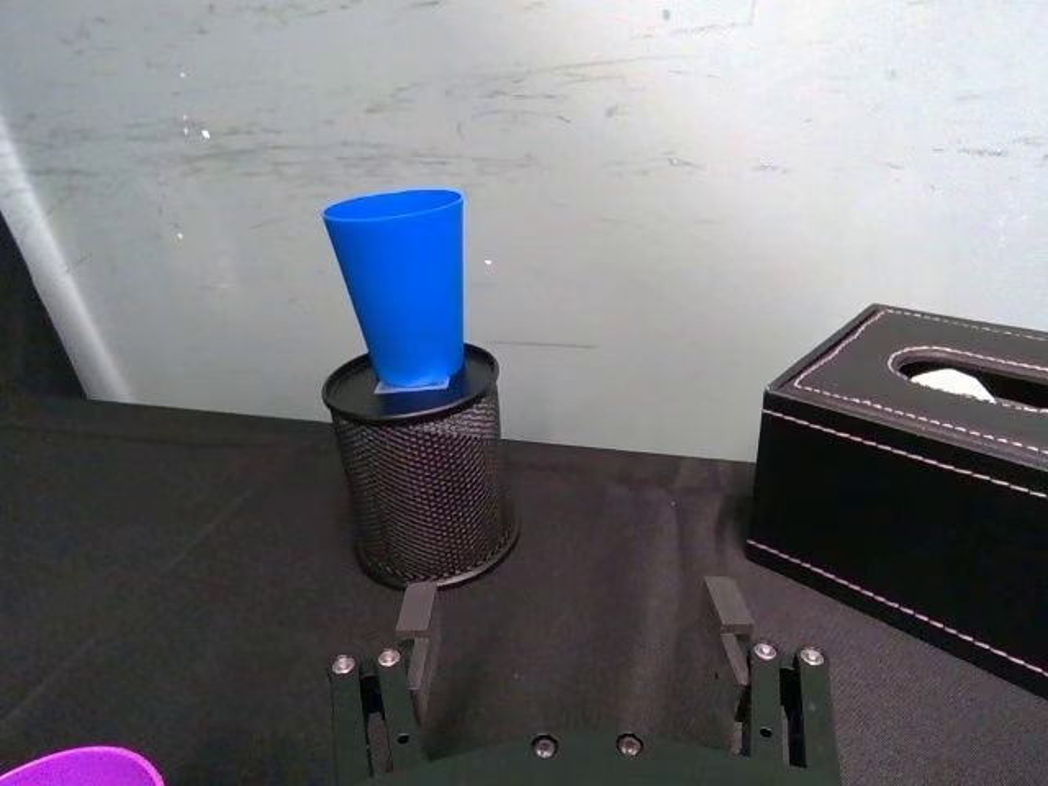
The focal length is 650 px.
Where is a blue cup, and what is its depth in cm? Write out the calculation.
Position in the image: (402, 287)
Edges: (347, 290), (464, 290)
Size in pixels = 464 - 347 = 117 px
Physical size ≈ 5.2 cm
Depth = focal length × physical size / size in pixels = 650 × 5.2 / 117 = 28.9 cm
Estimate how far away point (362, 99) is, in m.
0.635
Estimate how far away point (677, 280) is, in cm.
62.1
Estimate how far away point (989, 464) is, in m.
0.224
